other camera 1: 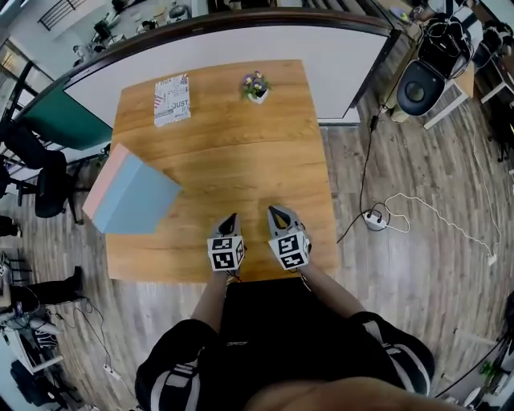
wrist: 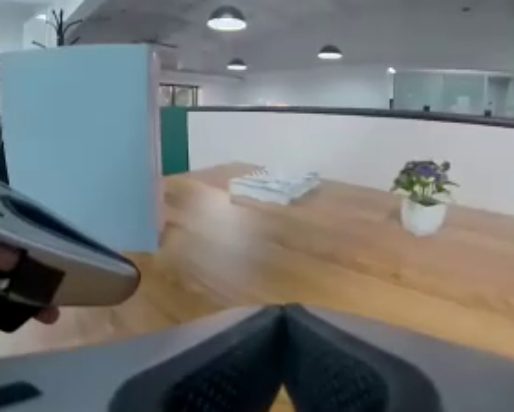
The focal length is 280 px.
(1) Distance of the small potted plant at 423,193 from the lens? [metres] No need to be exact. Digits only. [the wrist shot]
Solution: 0.46
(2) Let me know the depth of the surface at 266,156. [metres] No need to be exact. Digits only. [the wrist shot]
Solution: 1.05
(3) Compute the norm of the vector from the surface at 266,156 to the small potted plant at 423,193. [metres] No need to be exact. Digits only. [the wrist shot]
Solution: 0.67
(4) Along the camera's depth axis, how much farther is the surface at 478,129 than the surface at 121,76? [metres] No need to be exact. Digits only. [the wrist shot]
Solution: 0.20
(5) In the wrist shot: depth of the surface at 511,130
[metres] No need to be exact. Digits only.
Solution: 0.51
